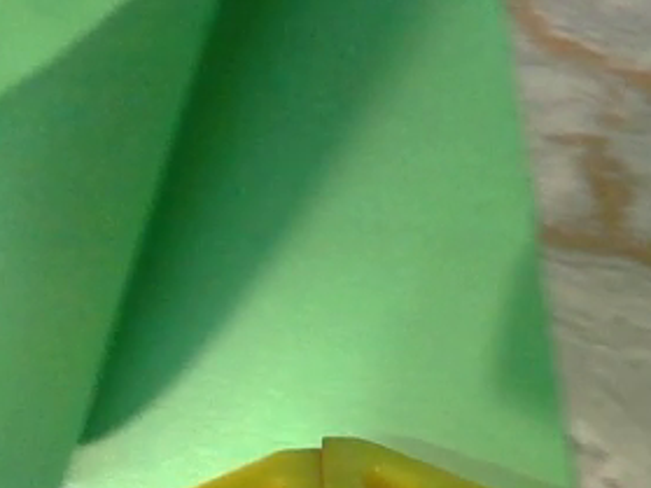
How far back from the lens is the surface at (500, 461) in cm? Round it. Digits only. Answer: 9
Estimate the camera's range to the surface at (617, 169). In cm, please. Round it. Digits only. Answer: 7
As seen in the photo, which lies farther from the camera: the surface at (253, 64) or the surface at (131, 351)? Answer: surface at (131, 351)
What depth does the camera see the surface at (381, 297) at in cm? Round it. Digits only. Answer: 9
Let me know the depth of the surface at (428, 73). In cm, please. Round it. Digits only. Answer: 8
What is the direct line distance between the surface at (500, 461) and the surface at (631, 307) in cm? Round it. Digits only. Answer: 2
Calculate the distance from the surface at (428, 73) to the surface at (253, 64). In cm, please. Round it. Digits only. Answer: 2
